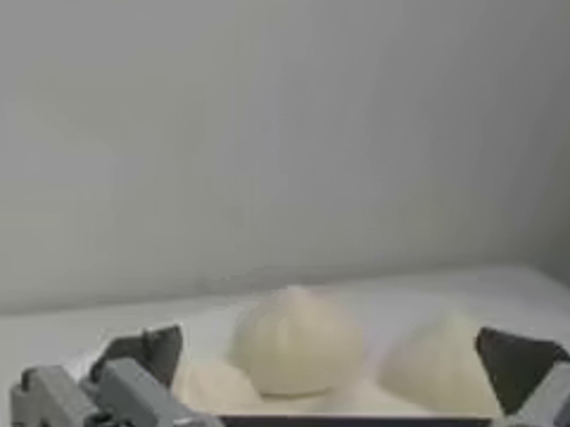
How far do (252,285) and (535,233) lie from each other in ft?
0.855

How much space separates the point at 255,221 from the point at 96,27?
20.5 centimetres

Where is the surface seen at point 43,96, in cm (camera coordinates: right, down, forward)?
(-19.2, -9.4, 62.5)

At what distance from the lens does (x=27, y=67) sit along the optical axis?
619 millimetres

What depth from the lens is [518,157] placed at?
69.4 centimetres

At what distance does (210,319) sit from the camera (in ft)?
2.014

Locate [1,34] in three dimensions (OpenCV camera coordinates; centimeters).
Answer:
(-22.3, -14.1, 61.2)

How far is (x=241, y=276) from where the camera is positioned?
0.681 meters

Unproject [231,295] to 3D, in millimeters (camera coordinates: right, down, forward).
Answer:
(-46, 69, 681)

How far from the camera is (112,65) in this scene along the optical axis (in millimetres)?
625

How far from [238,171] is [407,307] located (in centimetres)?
17.7

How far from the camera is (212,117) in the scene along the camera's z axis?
2.112 feet

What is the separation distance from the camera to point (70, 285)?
0.659 meters

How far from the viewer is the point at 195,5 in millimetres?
622

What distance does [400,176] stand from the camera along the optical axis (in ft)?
2.228

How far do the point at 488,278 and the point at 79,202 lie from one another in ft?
1.139

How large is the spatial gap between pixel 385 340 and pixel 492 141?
0.784 feet

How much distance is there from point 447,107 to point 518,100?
0.066 meters
